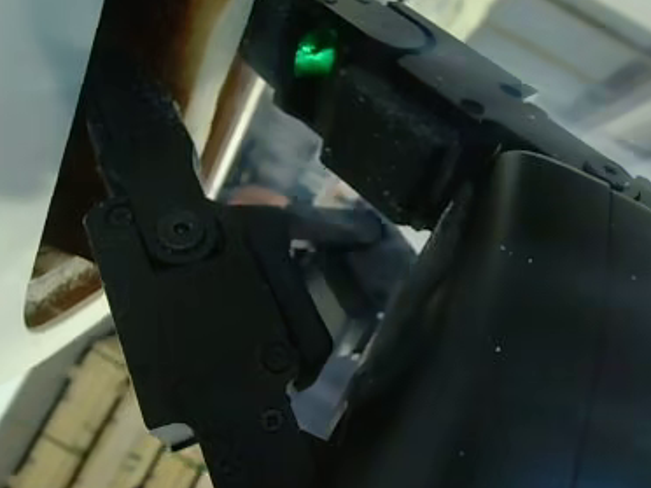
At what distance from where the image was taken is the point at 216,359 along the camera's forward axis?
2.86 inches

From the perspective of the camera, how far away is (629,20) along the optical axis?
11.531 feet

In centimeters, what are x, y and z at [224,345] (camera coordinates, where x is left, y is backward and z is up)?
(1.4, -7.3, -1.4)

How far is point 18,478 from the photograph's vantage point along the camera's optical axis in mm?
3041

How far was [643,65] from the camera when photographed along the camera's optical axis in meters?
3.722

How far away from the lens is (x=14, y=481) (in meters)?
3.035

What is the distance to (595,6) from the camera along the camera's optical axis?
3543 millimetres

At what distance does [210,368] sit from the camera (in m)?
0.072

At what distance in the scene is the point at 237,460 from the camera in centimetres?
6.7

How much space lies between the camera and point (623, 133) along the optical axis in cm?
437.7
